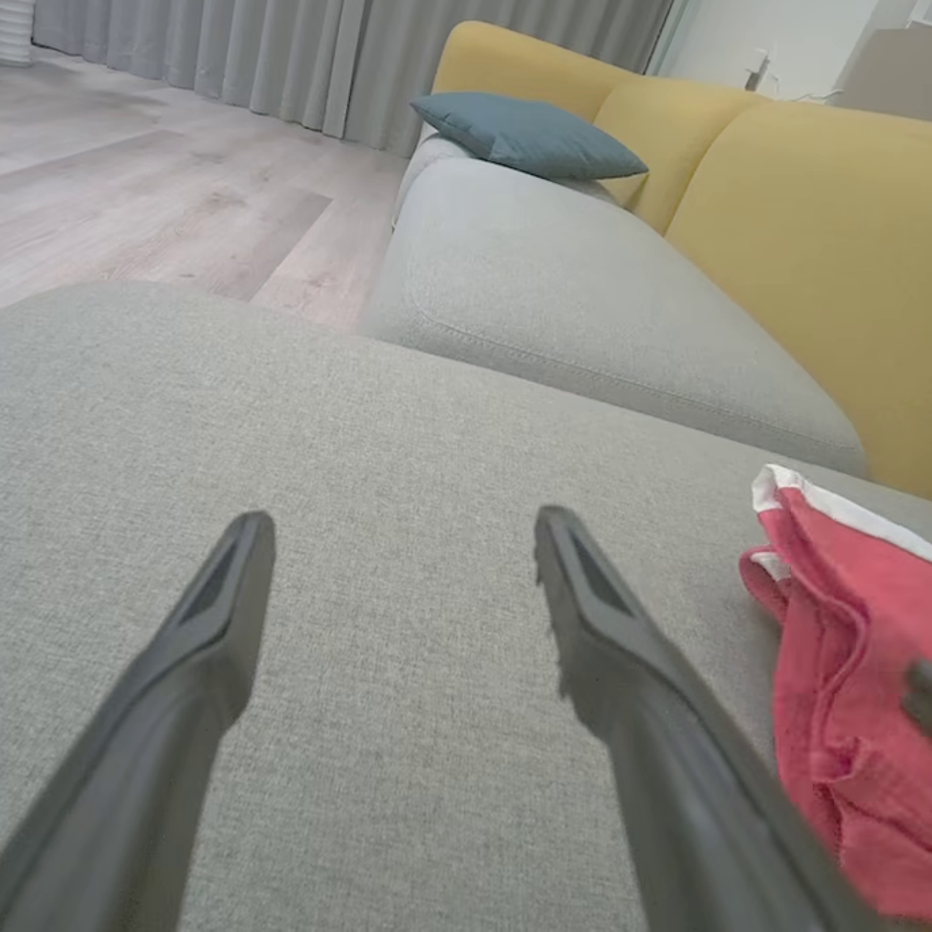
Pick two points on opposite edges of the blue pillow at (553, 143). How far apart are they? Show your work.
True span ≈ 66.6 cm
Edges: (413, 100), (645, 171)
Span in pixels = sqrt((645 - 413)^2 + (171 - 100)^2) = 243 px
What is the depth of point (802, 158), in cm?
110.4
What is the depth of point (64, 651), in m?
0.21
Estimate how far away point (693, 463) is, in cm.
43.4
